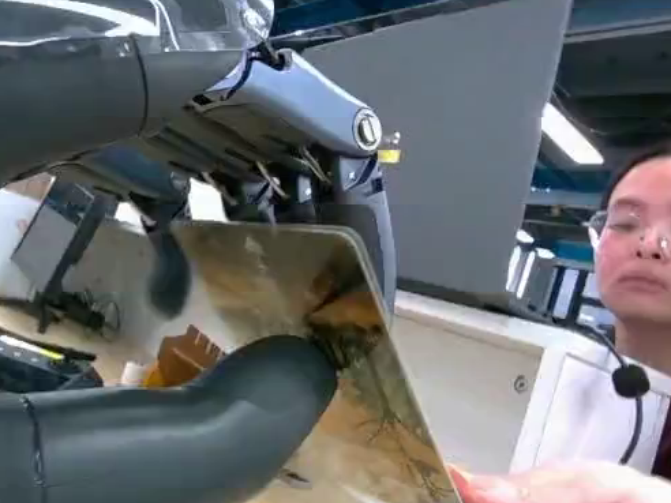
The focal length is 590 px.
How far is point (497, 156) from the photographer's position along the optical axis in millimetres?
484

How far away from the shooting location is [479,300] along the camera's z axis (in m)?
0.470

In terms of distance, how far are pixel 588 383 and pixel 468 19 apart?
33.5 cm

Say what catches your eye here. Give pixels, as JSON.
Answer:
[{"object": "card", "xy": [344, 383]}]

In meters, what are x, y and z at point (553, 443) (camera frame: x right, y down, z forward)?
(0.153, 0.135, 0.410)

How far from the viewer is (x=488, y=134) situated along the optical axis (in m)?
0.494

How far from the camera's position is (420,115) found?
54.9cm

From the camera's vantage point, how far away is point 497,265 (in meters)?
0.458

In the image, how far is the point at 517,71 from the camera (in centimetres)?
48.9

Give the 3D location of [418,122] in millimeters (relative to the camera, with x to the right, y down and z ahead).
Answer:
(77, -122, 550)

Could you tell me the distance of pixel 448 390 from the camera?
2.149 feet

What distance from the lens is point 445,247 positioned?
1.629ft

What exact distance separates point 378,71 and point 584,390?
362mm
